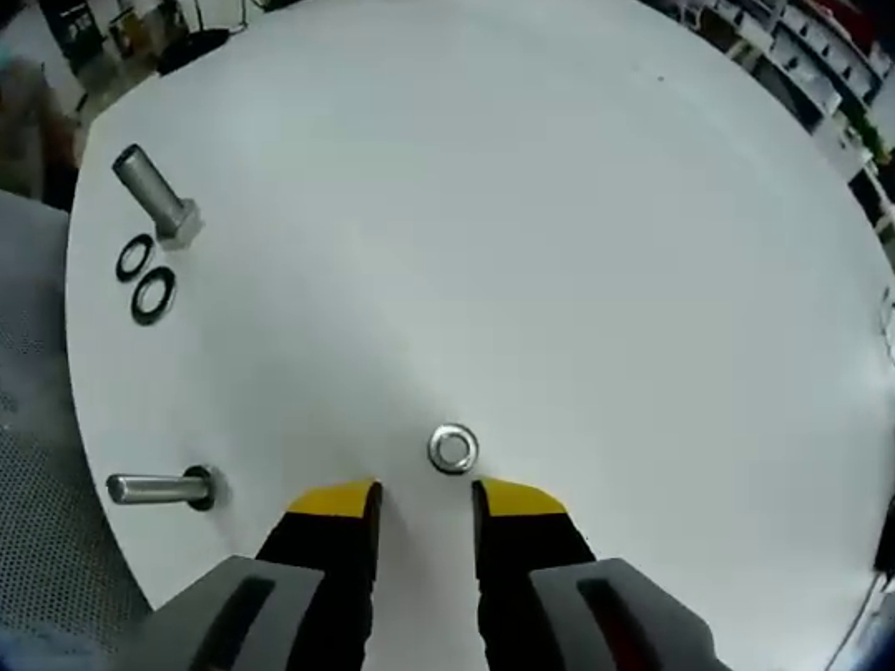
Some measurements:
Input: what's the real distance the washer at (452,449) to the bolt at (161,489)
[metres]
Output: It comes to 0.11 m.
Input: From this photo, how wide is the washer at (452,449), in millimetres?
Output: I'd estimate 20 mm.
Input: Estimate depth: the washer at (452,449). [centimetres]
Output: Looks like 13 cm.
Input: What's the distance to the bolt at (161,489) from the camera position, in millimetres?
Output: 89 mm.
